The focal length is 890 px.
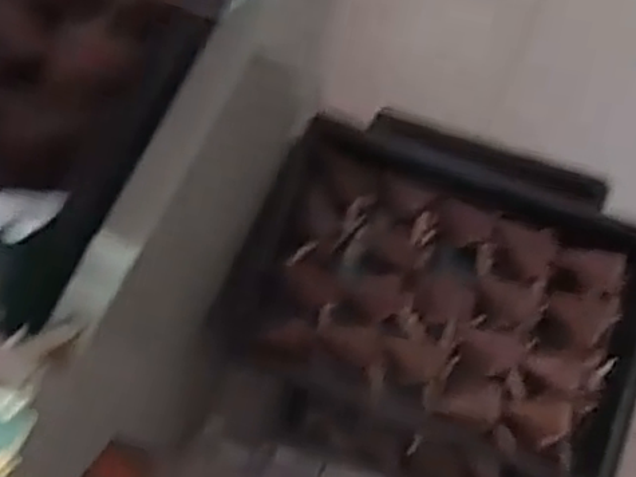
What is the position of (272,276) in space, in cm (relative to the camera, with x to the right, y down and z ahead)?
(-5.1, 4.3, 100.0)

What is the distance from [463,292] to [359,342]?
5.31 inches

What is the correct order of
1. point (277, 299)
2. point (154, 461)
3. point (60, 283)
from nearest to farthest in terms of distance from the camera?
point (60, 283) < point (277, 299) < point (154, 461)

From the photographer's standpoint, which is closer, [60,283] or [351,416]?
[60,283]

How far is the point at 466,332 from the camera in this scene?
40.09 inches

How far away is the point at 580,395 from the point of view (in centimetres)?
100.1

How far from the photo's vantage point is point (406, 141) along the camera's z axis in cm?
110.5

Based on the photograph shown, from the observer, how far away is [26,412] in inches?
23.50

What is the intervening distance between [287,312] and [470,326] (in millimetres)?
211

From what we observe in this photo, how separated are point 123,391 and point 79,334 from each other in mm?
197

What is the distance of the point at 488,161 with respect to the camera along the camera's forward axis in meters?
1.130

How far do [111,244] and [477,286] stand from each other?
490mm

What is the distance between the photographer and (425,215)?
1044mm

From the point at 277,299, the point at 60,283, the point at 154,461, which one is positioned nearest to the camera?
the point at 60,283

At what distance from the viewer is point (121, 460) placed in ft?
3.628

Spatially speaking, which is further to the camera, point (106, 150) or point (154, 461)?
point (154, 461)

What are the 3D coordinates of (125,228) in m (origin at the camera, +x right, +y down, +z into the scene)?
(-0.150, -0.008, 0.689)

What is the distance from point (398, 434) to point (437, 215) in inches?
10.35

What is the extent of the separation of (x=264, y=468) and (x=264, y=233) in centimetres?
36.0

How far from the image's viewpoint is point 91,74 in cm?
61.0

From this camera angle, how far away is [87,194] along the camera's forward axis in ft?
2.131

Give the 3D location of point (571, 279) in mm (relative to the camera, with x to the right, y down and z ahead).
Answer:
(287, 46, 1016)
